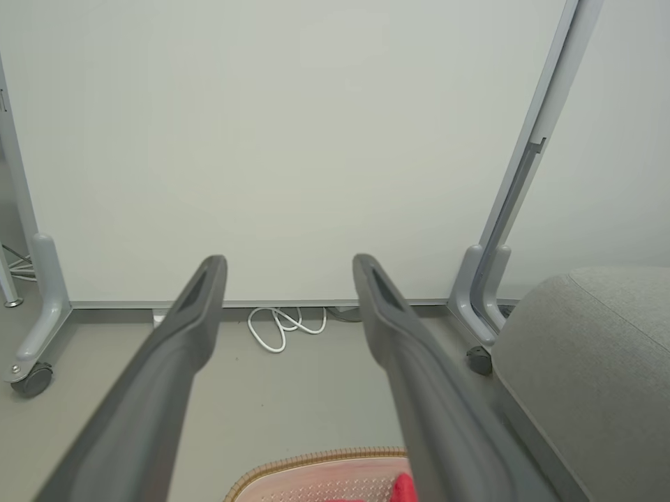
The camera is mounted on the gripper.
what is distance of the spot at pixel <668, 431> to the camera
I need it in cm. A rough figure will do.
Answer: The depth is 39 centimeters.
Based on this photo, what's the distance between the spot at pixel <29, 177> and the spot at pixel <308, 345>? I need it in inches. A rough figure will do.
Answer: Best guess: 26 inches.
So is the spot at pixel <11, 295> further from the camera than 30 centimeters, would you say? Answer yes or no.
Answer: Yes
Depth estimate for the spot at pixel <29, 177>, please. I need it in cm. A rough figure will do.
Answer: About 55 centimeters from the camera.
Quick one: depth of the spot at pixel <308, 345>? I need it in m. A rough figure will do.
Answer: Estimated at 0.81 meters.
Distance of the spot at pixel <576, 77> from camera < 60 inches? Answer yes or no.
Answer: Yes
